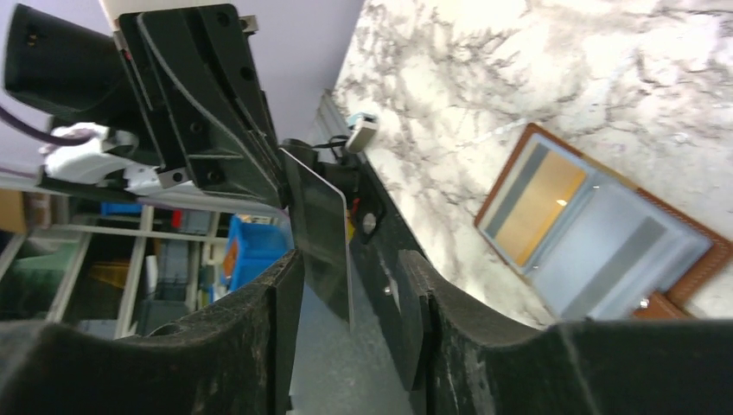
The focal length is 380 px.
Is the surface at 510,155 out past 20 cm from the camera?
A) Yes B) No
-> A)
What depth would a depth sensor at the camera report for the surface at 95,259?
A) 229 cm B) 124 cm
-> A)
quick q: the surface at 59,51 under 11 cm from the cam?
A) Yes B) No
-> B)
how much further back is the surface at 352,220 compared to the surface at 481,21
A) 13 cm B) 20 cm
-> B)
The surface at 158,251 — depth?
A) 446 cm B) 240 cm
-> B)
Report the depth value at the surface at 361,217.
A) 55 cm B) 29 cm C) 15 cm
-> A)
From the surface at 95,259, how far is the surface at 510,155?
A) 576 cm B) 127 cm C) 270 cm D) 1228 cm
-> C)
